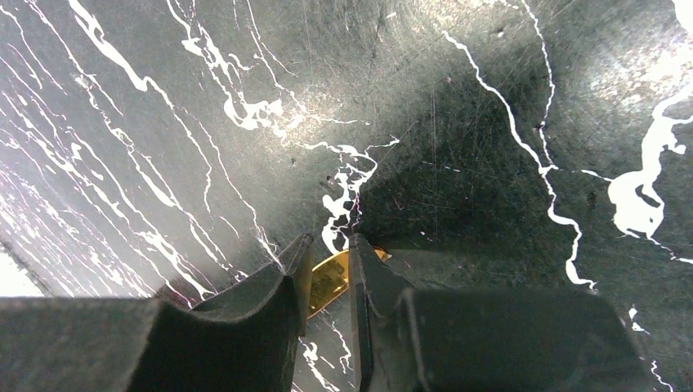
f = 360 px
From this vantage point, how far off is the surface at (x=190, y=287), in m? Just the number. 0.265
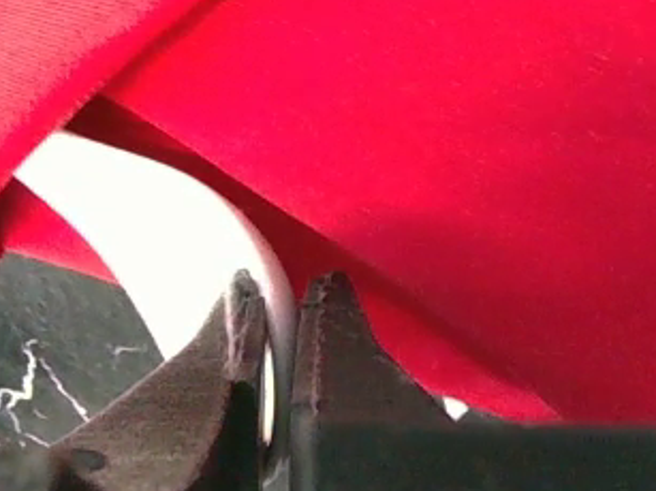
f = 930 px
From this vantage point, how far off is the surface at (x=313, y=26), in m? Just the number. 0.136
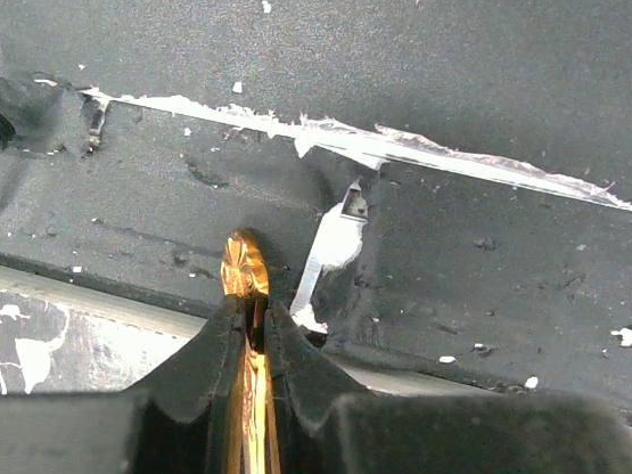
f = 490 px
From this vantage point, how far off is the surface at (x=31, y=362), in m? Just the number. 0.169
